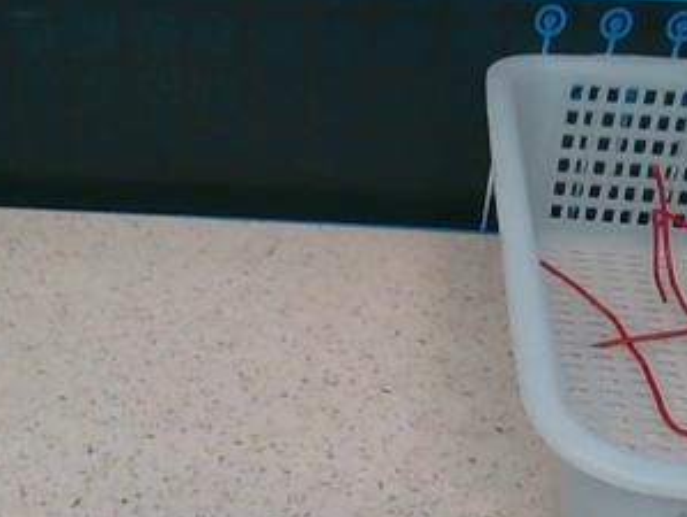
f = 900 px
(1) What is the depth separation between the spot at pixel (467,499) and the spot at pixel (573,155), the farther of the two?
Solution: 0.169 meters.
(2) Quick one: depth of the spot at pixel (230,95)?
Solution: 0.566 meters.
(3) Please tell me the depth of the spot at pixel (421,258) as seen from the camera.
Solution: 0.550 meters.
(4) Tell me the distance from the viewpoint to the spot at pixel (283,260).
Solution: 0.540 meters.
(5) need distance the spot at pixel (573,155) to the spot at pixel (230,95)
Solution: 0.208 meters.
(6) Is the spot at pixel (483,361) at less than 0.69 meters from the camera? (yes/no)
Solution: Yes.
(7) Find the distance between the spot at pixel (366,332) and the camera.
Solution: 0.484 meters.
